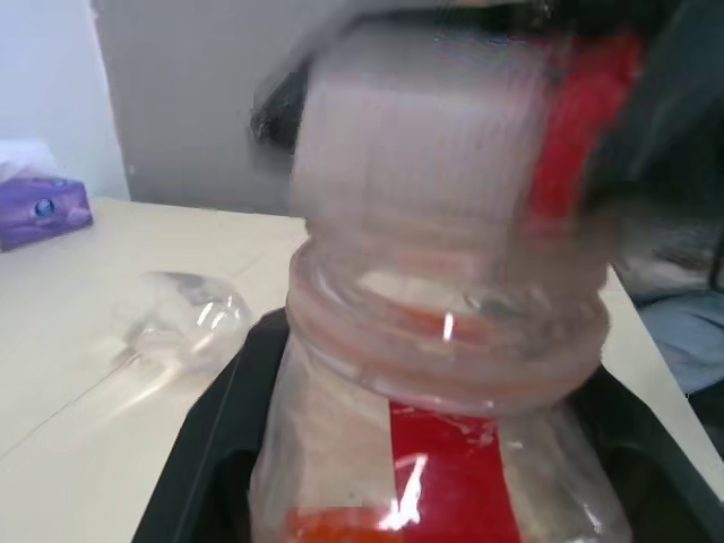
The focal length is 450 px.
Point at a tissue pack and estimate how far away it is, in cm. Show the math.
Position in the image: (39, 208)
Opposite edges: (30, 179), (48, 237)
Span in pixels = sqrt((48 - 30)**2 + (237 - 179)**2) = 61 px
Actual span ~ 7.2 cm
Depth = focal length * actual span / span in pixels = 450 * 7.2 / 61 = 53.1 cm
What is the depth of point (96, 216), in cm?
63.4
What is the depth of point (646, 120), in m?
0.062
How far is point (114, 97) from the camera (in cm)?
71.9
